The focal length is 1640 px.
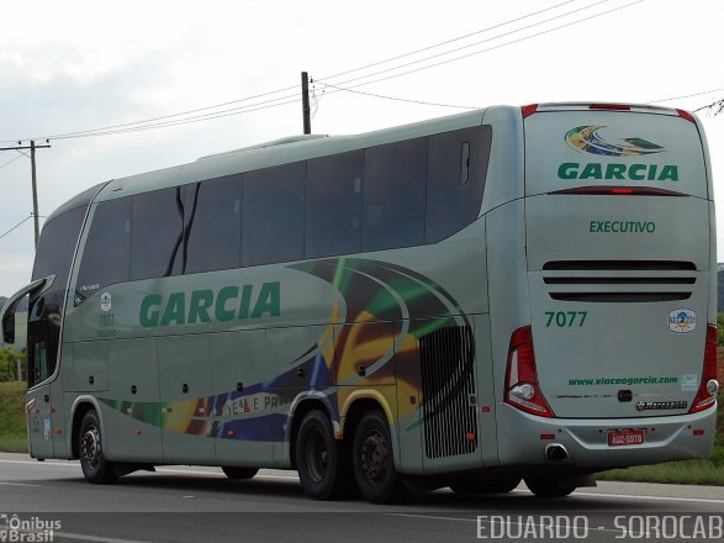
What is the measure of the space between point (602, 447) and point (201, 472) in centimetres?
1290

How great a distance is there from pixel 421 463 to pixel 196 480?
8.37 m

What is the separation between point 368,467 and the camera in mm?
18937

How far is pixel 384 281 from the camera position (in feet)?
61.2

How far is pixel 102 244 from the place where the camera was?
2478cm

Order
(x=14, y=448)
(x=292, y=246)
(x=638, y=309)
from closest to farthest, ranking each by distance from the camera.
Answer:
(x=638, y=309), (x=292, y=246), (x=14, y=448)

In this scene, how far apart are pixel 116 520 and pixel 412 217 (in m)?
4.61

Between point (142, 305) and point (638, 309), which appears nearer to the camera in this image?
point (638, 309)

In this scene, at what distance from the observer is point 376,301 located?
61.7ft

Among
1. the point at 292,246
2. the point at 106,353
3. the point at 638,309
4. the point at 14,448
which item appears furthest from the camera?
the point at 14,448

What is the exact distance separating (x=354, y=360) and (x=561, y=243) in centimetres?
346

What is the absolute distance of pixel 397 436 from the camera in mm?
18358

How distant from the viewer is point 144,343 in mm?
23586

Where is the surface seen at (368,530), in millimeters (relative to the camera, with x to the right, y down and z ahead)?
(58, 2444, 15476)

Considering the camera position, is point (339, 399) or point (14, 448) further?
point (14, 448)

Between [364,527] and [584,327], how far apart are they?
3.18m

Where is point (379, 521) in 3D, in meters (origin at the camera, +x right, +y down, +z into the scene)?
(0.17, 2.50, 16.37)

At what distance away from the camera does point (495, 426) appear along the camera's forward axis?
16.8 meters

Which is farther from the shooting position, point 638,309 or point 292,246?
point 292,246

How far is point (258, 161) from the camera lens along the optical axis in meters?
21.3

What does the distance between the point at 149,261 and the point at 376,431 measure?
5.92m

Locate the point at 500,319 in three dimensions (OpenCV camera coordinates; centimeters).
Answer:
(142, 49, 1686)

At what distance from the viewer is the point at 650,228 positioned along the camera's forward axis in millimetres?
17133
